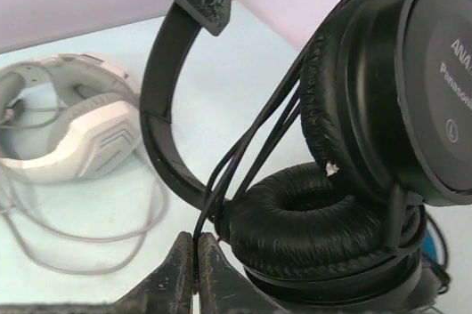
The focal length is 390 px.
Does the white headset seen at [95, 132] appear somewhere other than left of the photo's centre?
no
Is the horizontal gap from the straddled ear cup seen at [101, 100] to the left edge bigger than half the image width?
no
